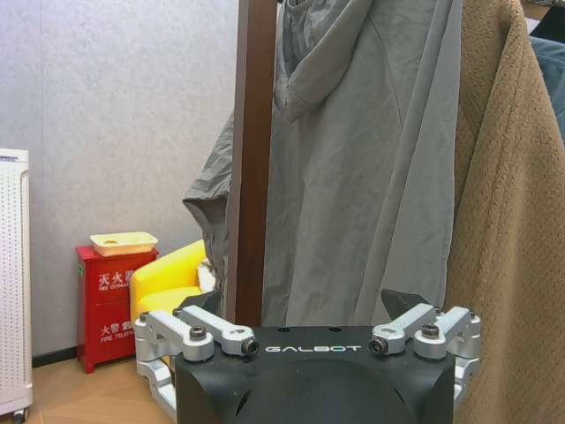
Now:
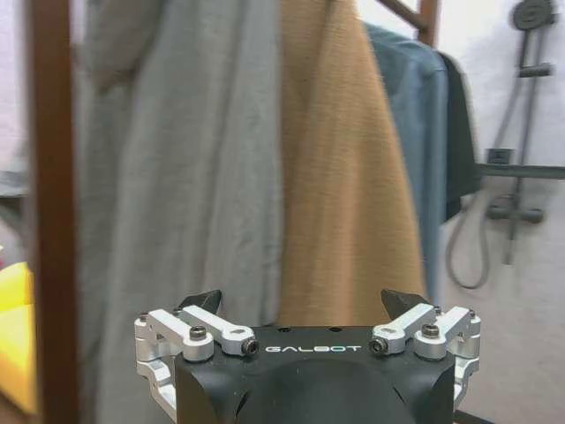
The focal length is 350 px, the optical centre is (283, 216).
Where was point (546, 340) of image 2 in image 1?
out of view
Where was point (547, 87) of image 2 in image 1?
out of view
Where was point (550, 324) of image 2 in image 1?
out of view
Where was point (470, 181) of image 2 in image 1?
out of view
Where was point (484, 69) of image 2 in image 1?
out of view
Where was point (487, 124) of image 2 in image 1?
out of view
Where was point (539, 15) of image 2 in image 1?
out of view
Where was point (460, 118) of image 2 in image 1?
out of view
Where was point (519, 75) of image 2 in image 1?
out of view
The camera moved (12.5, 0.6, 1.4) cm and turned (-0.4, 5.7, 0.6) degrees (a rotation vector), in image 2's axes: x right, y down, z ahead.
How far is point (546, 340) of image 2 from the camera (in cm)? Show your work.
Match in image 1: out of view, so can't triangulate
Depth ~ 135.1 cm
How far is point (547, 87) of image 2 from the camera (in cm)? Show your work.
Match in image 1: out of view, so can't triangulate
Depth ~ 130.3 cm
